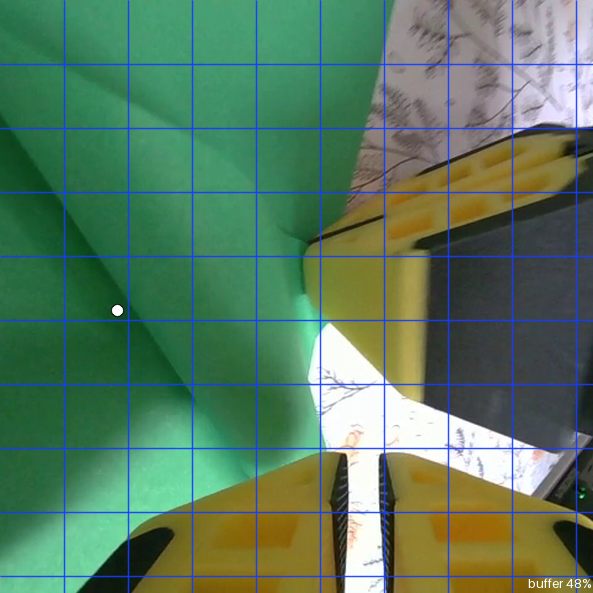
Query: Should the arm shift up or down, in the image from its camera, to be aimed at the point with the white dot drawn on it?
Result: up
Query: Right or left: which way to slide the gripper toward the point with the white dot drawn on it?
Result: left
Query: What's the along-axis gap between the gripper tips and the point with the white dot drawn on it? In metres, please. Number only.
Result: 0.008
